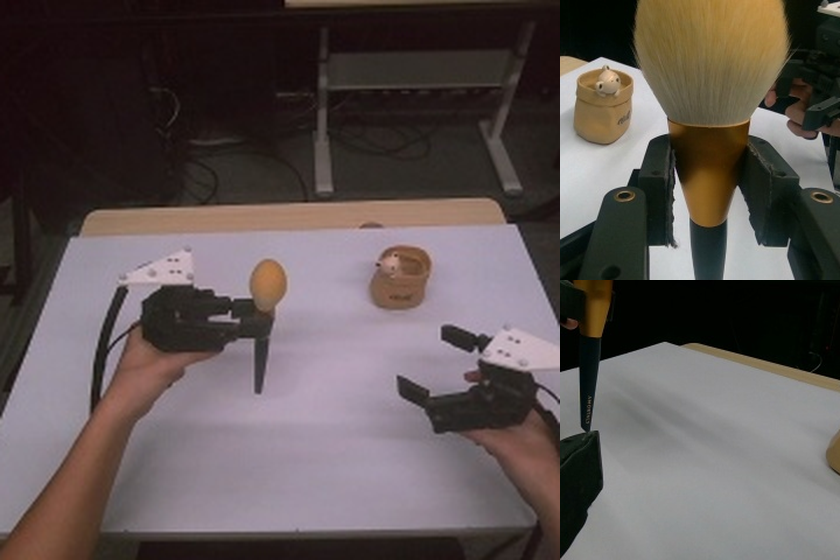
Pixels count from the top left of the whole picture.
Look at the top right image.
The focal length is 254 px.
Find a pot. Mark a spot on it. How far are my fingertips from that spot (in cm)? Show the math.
Where the fingertips would meet: at (706, 156), depth ≈ 11.4 cm
Pot: at (602, 107), depth ≈ 31.6 cm
Ahead = object depth − fingertip depth = 31.6 − 11.4 = 20.2 cm
Right of the fingertips ≈ -11.2 cm
Down from the fingertips ≈ -4.8 cm
Straight-line distance = √(ahead² + right² + down²) = √(20.2² + (-11.2)² + (-4.8)²) = 23.6 cm
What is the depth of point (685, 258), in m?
0.245
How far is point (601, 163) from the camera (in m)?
0.320
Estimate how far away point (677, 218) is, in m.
0.278
